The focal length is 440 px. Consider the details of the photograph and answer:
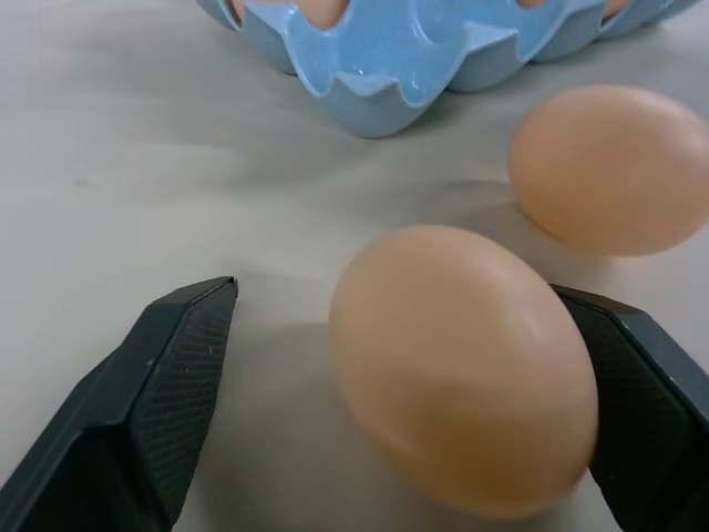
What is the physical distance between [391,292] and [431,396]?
0.016 metres

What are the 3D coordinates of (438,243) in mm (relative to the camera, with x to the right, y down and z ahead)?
(14, -4, 70)

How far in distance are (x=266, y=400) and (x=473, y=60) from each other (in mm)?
117

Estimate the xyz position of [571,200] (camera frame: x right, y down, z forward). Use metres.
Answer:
(0.052, -0.016, 0.103)

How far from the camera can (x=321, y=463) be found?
0.265ft

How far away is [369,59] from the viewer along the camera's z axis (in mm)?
140

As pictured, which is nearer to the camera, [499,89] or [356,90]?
[356,90]

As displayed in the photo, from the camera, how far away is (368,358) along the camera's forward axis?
0.064 metres

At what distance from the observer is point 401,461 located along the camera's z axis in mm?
64

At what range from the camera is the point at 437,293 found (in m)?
0.063

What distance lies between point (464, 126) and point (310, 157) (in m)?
0.057

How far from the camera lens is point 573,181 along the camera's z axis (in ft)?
0.329

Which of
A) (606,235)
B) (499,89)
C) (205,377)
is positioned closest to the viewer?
(205,377)

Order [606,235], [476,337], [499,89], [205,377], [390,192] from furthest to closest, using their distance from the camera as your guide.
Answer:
[499,89] > [390,192] > [606,235] > [205,377] > [476,337]

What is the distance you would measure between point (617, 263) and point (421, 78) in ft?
0.255

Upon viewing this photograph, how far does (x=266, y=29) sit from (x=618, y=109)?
10.0cm

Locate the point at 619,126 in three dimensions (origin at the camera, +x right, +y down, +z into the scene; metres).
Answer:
(0.059, -0.031, 0.095)

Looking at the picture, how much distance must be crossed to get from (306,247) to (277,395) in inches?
1.62

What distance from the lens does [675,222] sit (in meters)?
0.096

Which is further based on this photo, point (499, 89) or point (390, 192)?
point (499, 89)

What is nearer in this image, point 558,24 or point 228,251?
point 228,251

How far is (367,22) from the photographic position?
141 millimetres

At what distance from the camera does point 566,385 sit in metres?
0.060
